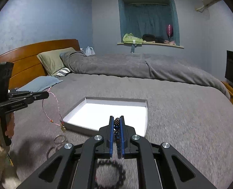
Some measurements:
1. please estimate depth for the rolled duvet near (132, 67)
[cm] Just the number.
77.9
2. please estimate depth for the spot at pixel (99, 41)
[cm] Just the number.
225.5
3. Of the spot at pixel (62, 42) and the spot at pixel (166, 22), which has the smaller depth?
spot at pixel (62, 42)
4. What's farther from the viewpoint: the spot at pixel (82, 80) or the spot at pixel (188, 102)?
spot at pixel (82, 80)
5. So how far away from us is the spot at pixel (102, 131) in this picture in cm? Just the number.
8.8
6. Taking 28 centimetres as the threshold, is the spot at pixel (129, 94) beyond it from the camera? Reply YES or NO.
YES
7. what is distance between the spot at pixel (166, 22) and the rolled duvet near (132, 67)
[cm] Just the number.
248.1
